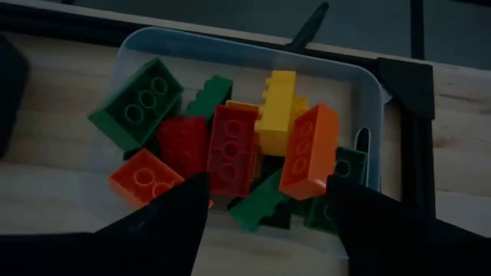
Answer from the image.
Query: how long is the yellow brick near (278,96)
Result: 7cm
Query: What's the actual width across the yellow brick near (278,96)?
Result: 2cm
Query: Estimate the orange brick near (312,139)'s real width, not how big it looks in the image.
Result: 3cm
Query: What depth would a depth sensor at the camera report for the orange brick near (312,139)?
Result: 16cm
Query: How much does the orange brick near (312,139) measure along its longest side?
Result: 7cm
